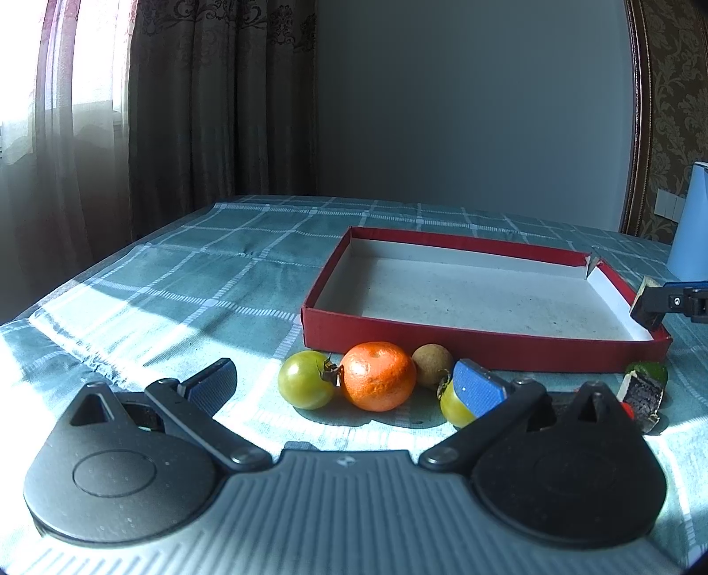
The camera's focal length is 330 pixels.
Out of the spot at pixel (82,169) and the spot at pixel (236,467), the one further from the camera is the spot at pixel (82,169).
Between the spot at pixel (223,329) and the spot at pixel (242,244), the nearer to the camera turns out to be the spot at pixel (223,329).
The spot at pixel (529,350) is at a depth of 0.191 m.
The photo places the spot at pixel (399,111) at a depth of 1.114 m.
